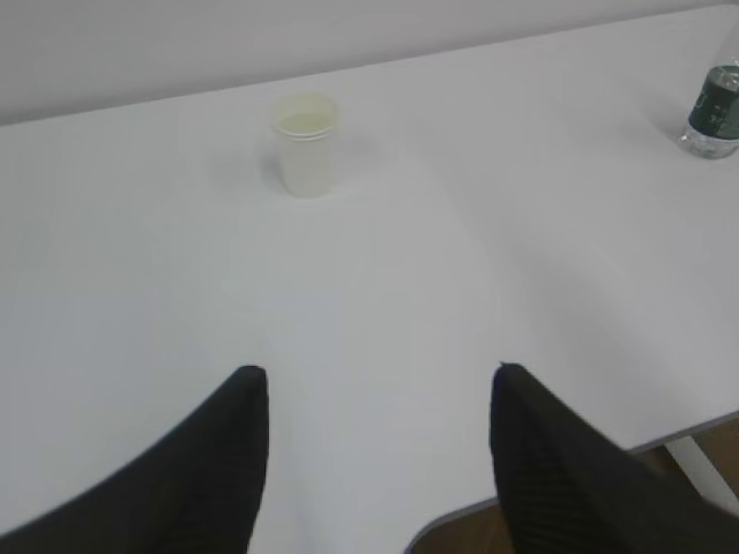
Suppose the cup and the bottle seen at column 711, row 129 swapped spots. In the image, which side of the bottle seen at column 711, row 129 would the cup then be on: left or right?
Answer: right
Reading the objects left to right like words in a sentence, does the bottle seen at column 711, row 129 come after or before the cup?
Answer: after
